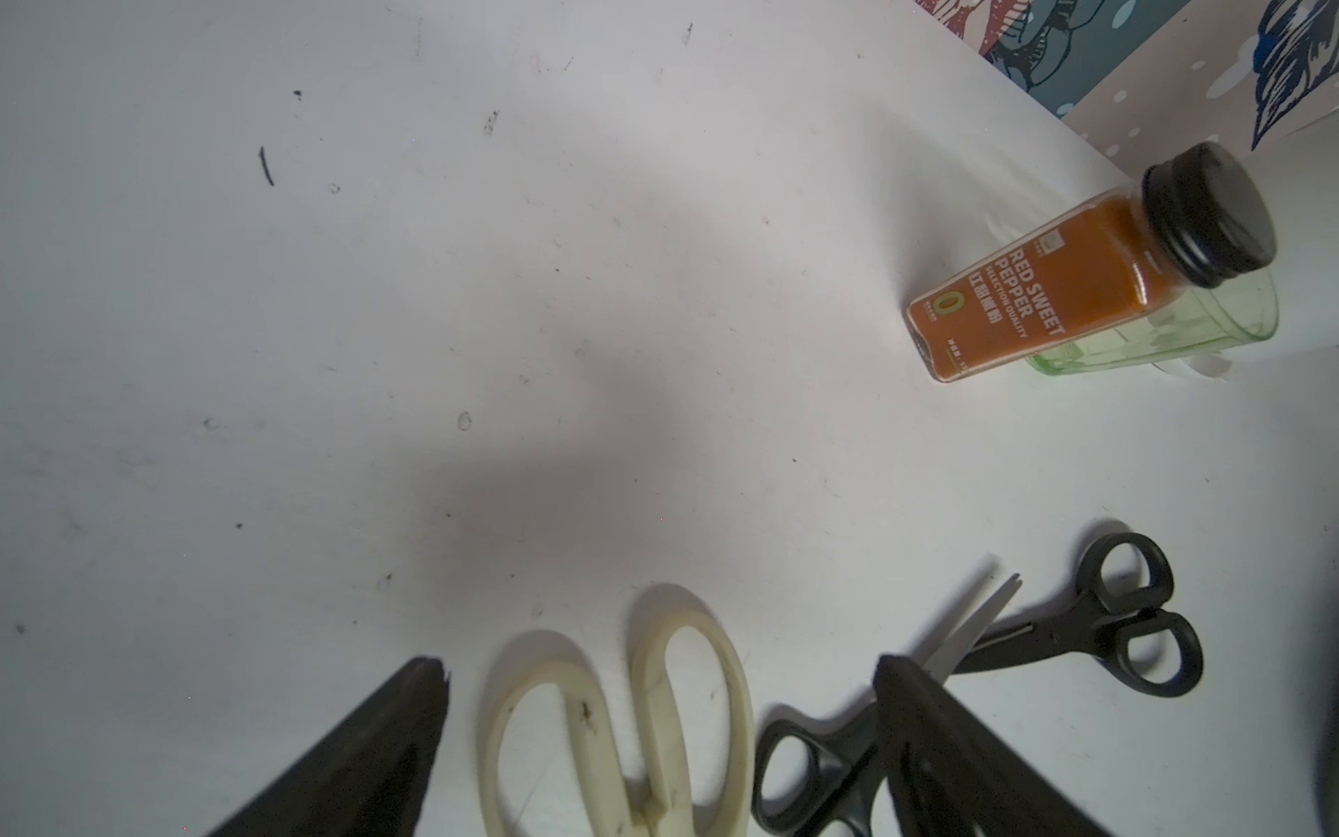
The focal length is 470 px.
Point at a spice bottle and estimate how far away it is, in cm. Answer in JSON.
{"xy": [1178, 231], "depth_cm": 14.8}
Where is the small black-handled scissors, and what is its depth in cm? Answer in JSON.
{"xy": [1104, 620], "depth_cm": 22.7}
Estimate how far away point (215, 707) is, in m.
0.12
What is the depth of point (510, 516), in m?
0.15
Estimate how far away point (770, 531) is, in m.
0.18
